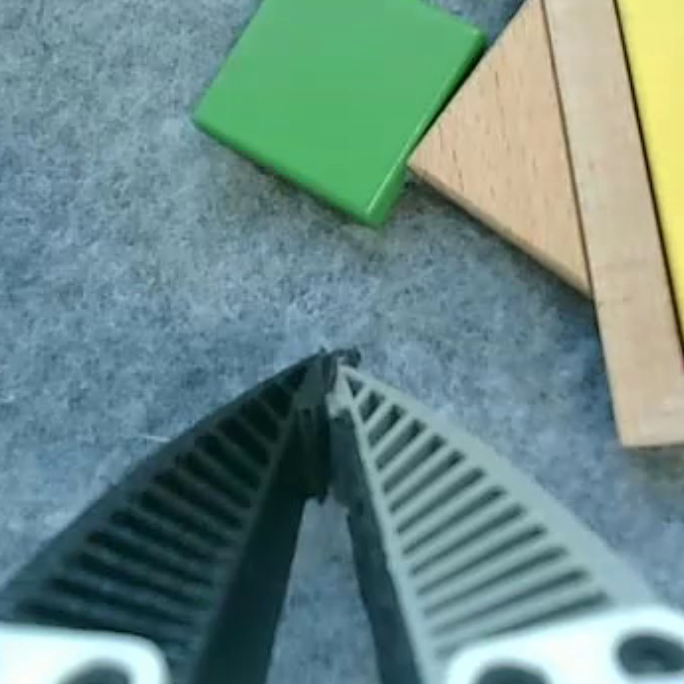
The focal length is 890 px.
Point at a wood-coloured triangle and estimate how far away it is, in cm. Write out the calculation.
Location: (506, 151)
Opposite edges: (409, 166), (563, 140)
Size in pixels = sqrt((563 - 409)^2 + (166 - 140)^2) = 156 px
True size ≈ 2.4 cm
Depth = focal length * true size / size in pixels = 890 * 2.4 / 156 = 13.7 cm
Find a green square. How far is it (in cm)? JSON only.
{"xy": [338, 80], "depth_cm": 14.5}
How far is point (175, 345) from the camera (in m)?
0.16
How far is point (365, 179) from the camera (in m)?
0.14
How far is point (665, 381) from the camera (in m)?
0.12
